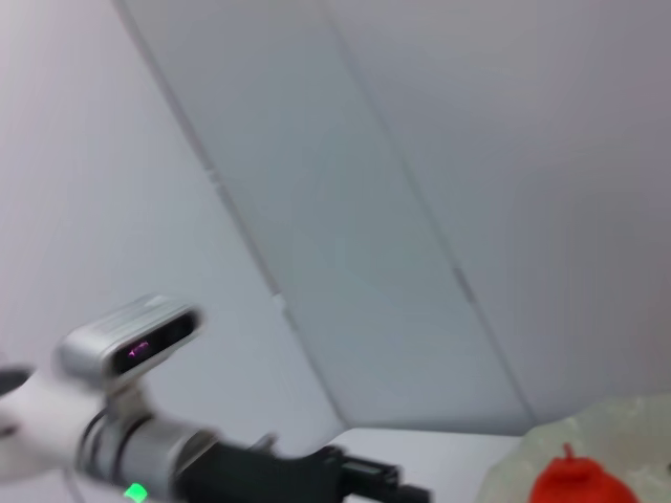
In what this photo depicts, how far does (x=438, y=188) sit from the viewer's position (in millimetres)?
712

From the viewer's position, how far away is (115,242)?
0.938 meters

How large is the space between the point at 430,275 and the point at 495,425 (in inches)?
8.44

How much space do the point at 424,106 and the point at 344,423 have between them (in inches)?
23.99

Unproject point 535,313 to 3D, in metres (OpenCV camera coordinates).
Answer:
(0.209, 0.066, 0.691)

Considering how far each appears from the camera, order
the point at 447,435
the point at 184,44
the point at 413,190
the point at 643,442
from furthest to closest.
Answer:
the point at 184,44, the point at 447,435, the point at 413,190, the point at 643,442

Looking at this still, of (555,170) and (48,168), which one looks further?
(48,168)

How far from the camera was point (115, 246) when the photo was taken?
0.937m

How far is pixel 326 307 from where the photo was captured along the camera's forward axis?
0.975 meters

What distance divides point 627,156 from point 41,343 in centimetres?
75.0

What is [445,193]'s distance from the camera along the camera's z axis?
0.707 metres

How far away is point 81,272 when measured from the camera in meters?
0.905

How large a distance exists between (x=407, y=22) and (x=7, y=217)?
0.593m

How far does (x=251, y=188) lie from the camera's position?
0.984m

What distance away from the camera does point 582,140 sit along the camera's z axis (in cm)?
56.7

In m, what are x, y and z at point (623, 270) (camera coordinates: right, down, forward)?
(0.260, 0.017, 0.593)

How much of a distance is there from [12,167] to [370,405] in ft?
2.050

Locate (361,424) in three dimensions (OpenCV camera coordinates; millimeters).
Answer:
(31, 284, 1048)

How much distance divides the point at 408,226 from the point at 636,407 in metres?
0.319

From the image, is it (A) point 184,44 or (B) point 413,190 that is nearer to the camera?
(B) point 413,190

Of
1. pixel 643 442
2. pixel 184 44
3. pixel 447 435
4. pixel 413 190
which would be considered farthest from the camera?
pixel 184 44

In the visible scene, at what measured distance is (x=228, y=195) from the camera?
1.043m
